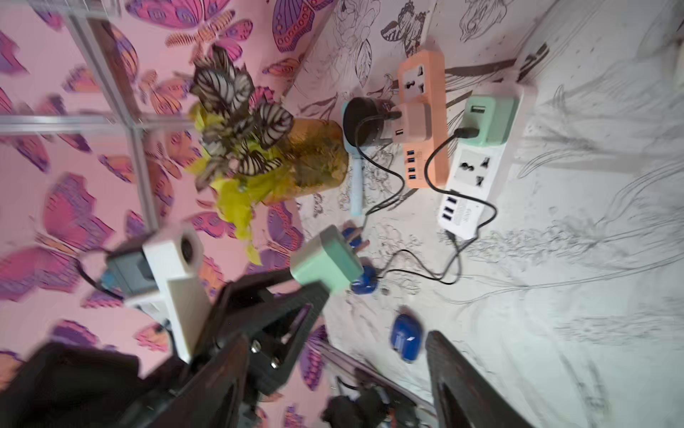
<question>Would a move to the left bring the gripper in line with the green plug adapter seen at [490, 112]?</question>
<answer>Nope</answer>
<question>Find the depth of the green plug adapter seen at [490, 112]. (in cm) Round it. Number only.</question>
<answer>20</answer>
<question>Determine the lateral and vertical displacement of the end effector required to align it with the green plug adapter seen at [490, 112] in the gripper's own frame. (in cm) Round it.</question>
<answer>right 13; up 7</answer>
